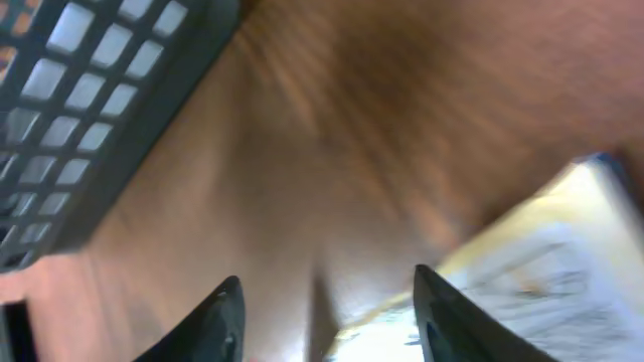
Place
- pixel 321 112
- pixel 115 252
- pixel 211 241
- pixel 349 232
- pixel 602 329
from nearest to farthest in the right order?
1. pixel 602 329
2. pixel 349 232
3. pixel 321 112
4. pixel 211 241
5. pixel 115 252

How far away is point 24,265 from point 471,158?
0.38m

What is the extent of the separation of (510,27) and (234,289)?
0.556 ft

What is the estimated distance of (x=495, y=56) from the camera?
0.16 m

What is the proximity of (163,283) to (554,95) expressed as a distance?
11.14 inches

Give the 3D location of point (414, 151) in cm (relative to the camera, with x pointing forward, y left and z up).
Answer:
(17.3, -5.0, 1.5)

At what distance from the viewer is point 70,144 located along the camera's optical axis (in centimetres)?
22.7

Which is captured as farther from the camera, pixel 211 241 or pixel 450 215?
pixel 211 241

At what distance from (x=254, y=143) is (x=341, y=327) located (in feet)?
0.43

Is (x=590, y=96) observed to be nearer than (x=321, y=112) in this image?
Yes

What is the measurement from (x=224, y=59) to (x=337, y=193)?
148 millimetres

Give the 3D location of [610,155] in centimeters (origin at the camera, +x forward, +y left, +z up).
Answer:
(13.2, -11.9, 1.0)

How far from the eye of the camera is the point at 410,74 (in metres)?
0.18

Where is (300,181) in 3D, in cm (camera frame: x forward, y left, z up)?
(20.6, 1.2, -0.1)

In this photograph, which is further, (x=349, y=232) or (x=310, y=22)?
(x=310, y=22)

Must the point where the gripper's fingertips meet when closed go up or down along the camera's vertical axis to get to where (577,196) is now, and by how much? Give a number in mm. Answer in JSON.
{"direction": "up", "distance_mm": 29}

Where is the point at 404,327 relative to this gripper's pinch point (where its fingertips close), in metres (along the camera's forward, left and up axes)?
(0.065, -0.042, -0.038)

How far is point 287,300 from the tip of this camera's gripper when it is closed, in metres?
0.11

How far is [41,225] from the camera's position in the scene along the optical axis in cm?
26.7

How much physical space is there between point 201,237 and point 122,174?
0.11 meters

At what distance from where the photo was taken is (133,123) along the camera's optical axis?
248mm

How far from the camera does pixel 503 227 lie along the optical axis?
12.6 centimetres

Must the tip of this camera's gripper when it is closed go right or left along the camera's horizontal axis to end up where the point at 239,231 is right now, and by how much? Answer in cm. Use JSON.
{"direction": "left", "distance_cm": 5.4}

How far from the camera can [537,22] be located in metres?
0.15

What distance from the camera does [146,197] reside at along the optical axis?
0.28 metres

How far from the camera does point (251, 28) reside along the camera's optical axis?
9.70 inches

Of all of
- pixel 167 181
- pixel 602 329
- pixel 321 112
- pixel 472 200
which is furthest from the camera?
pixel 167 181
